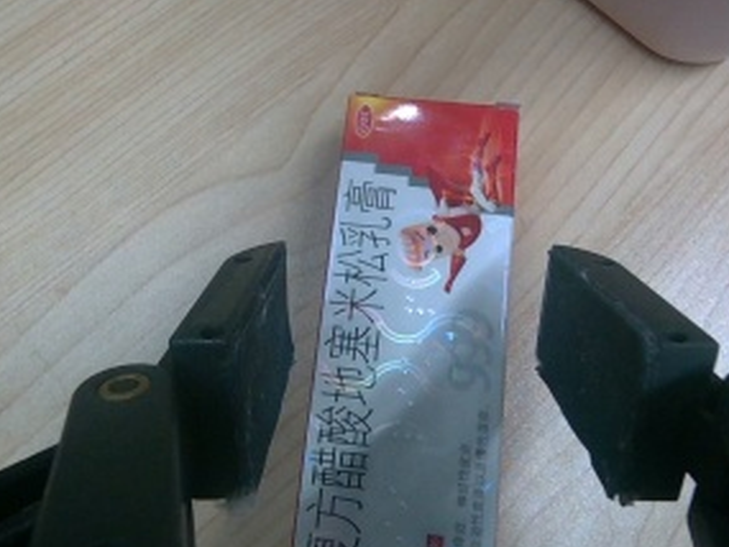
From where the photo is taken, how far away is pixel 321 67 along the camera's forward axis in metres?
0.156

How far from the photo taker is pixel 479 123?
12.5cm

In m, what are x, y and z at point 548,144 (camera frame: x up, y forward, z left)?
(0.035, 0.148, -0.049)

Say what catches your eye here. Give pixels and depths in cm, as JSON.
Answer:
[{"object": "desk", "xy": [14, 154], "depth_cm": 15.4}, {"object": "ointment carton", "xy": [413, 387], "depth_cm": 11.2}]

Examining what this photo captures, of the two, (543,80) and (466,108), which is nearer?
(466,108)

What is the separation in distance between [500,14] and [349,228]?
86 millimetres

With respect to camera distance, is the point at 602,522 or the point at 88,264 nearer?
the point at 602,522

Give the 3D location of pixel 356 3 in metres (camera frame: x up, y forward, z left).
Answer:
(0.079, 0.160, 0.002)

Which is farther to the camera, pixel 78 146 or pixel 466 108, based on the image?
pixel 78 146

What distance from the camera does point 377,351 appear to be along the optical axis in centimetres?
11.4

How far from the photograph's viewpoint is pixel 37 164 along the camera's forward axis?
0.501ft

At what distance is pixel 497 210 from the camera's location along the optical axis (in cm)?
12.0

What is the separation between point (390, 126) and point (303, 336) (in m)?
0.055

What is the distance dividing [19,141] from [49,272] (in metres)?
0.040

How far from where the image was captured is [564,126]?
14.9cm

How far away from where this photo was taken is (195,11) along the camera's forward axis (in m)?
0.162

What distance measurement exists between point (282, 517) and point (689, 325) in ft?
0.319

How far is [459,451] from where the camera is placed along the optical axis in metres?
0.109
